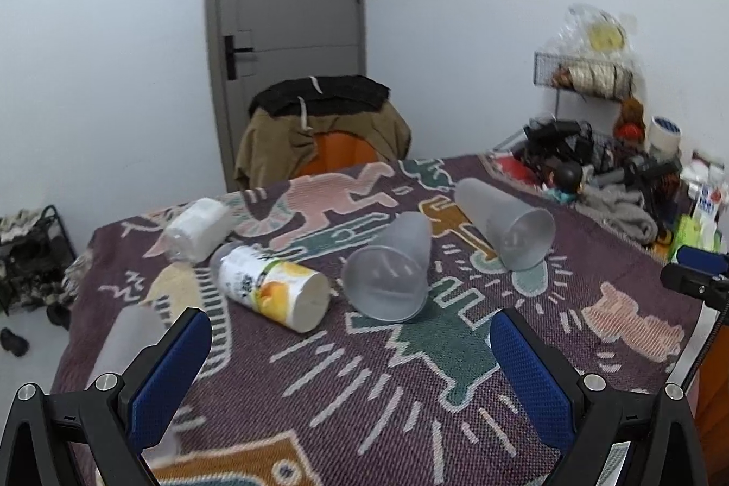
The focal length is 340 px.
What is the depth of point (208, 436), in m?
0.210
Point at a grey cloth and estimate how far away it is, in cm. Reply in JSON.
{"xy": [612, 206], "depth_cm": 45.8}
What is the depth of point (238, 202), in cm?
53.2
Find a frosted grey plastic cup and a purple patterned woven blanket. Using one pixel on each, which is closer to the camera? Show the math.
Frosted grey plastic cup: pixel (386, 275), depth ≈ 31.9 cm
Purple patterned woven blanket: pixel (359, 427), depth ≈ 22.6 cm
Comparison: 22.6 < 31.9
Closer: purple patterned woven blanket
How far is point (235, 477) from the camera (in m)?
0.179
